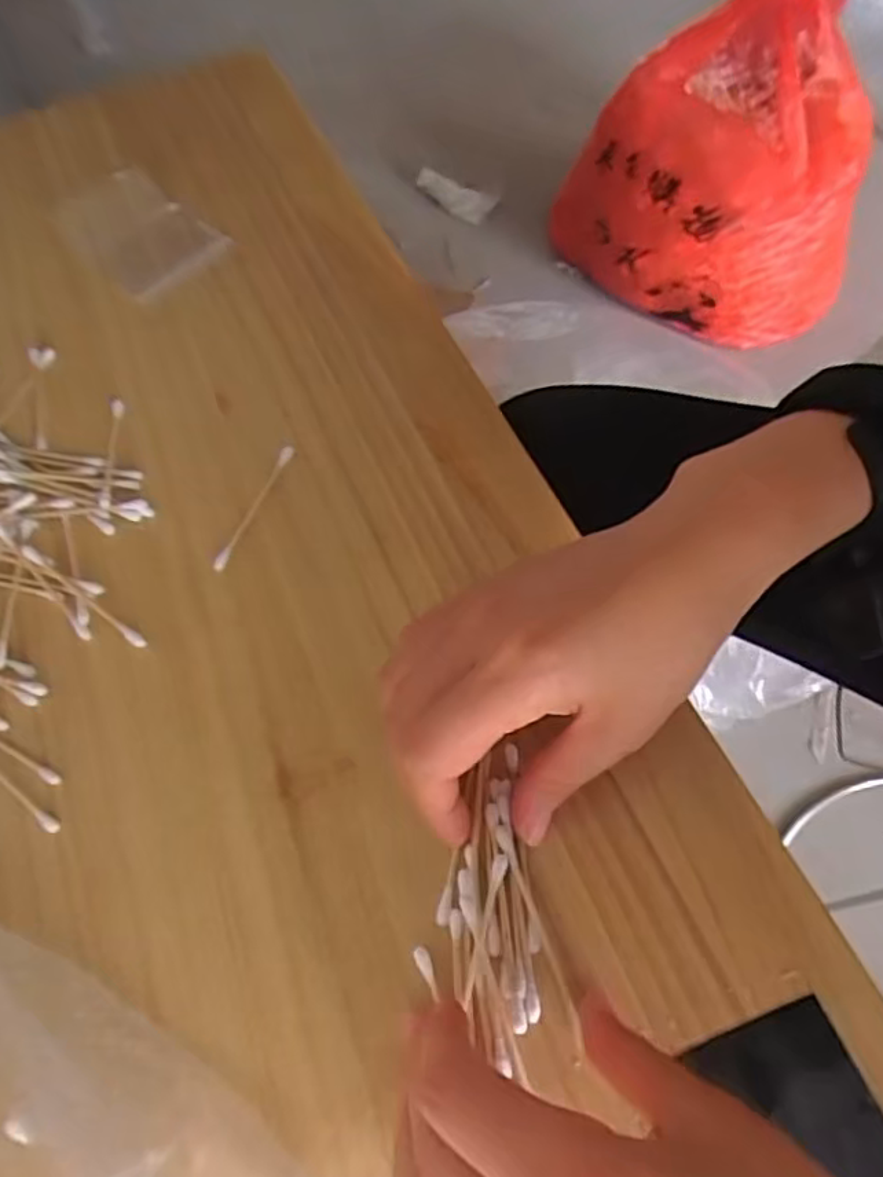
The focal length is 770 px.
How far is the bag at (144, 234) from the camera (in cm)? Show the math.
Endpoints: (81, 190), (192, 276)
Real span ≈ 8.4 cm
Span in the image = √((192 − 81)² + (276 − 190)²) = 140 px
Distance from the camera = focal length × real span ÷ span in the image = 770 × 8.4 ÷ 140 = 46.2 cm
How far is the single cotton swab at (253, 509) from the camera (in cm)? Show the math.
Endpoints: (292, 446), (215, 572)
Real span ≈ 6.9 cm
Span in the image = √((292 − 215)² + (572 − 446)²) = 148 px
Distance from the camera = focal length × real span ÷ span in the image = 770 × 6.9 ÷ 148 = 35.9 cm
